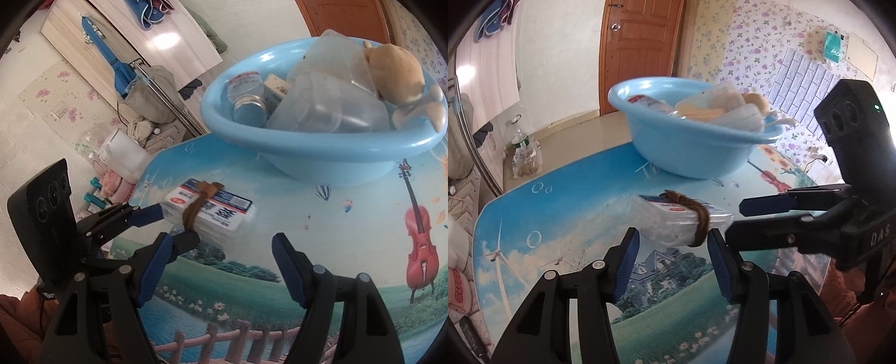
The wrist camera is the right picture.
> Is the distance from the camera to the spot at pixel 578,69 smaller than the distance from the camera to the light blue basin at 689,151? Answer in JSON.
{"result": false}
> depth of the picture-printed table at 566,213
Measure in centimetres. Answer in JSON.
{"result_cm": 16.6}
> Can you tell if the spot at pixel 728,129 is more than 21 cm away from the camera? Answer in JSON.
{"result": false}
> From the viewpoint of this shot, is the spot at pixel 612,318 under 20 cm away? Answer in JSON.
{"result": true}
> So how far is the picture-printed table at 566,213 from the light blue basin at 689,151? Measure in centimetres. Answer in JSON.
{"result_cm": 15.4}
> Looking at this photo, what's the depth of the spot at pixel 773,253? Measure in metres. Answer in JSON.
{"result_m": 0.163}
